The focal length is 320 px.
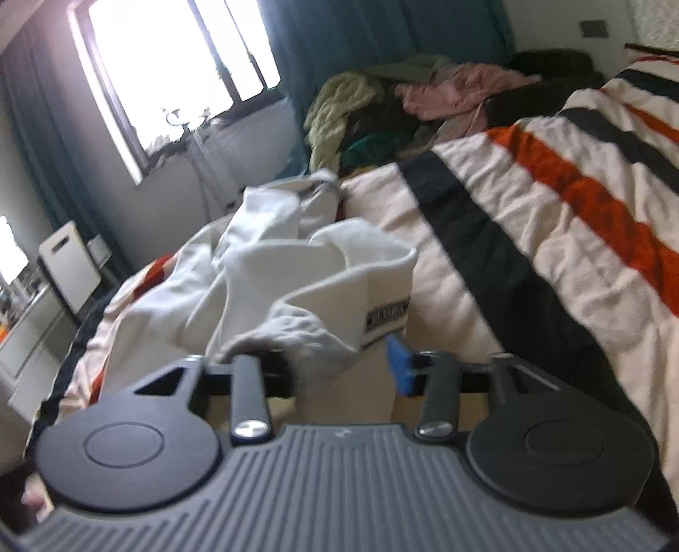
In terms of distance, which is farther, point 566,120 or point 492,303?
point 566,120

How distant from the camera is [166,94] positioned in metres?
1.53

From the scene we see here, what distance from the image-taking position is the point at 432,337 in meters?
0.28

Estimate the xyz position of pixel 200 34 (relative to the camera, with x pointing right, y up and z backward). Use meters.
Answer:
(-0.872, 1.395, -1.374)

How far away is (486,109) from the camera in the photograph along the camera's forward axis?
3.285ft

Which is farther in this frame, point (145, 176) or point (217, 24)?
point (145, 176)

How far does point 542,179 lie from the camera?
16.60 inches

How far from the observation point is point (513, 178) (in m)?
0.46

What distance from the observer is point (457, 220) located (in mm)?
432

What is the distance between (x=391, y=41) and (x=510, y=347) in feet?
5.67

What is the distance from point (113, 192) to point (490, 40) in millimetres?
2554

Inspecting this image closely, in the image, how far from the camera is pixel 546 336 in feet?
0.76

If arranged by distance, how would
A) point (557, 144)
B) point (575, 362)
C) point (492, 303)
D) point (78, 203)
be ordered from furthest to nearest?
point (78, 203), point (557, 144), point (492, 303), point (575, 362)

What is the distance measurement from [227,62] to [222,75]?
89 mm

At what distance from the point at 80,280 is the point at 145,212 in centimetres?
69.4

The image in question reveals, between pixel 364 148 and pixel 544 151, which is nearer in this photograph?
pixel 544 151

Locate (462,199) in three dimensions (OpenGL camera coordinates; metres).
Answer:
(0.183, 0.105, -0.464)

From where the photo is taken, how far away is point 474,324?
27.6 centimetres

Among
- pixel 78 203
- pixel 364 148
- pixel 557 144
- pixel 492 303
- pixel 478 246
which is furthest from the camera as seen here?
pixel 78 203

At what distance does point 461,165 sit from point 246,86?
63.20 inches

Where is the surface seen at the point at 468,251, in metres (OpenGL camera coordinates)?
(0.150, 0.019, -0.368)

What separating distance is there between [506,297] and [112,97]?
230.0 cm

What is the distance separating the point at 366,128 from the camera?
123.7 centimetres
